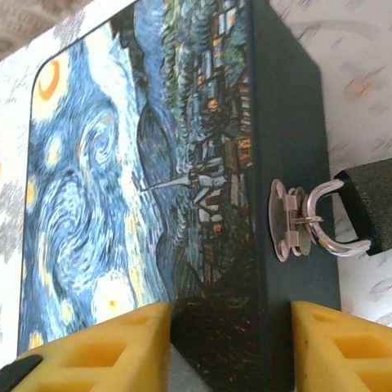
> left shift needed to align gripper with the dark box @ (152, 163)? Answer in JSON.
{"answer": true}
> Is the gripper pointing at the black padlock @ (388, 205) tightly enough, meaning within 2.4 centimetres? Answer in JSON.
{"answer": false}
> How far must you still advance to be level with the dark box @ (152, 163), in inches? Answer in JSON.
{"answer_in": 1.2}
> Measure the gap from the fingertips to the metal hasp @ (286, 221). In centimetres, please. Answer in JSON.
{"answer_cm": 3.2}
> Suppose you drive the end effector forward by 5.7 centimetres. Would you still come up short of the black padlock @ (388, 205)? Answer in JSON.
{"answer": false}
